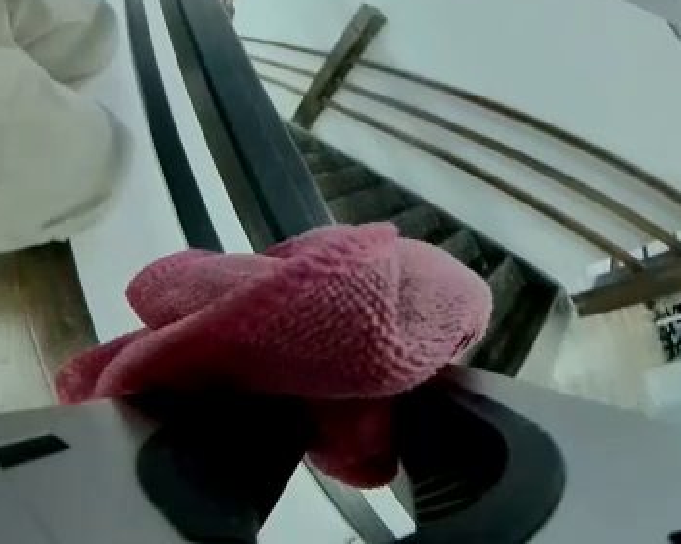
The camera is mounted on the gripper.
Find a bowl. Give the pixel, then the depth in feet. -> The camera can't see the bowl from here.
Please estimate how far the cloth @ 303,317 lies from the surface at 197,334. Measure in feet. Use a full sentence. -> Going straight from the cloth @ 303,317 to the surface at 197,334 covers 0.1 ft.
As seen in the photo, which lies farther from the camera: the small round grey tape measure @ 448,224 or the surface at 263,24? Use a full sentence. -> There isn't a small round grey tape measure in this view.
Order the surface at 612,191 and the surface at 363,147 by distance to the camera: which is closest? Use a full sentence. -> Comparing the surface at 612,191 with the surface at 363,147, the nearer to the camera is the surface at 612,191.
How far off is the surface at 323,124 from whoever took this picture in feet? Use a full sentence. -> The surface at 323,124 has a depth from the camera of 7.4 ft.
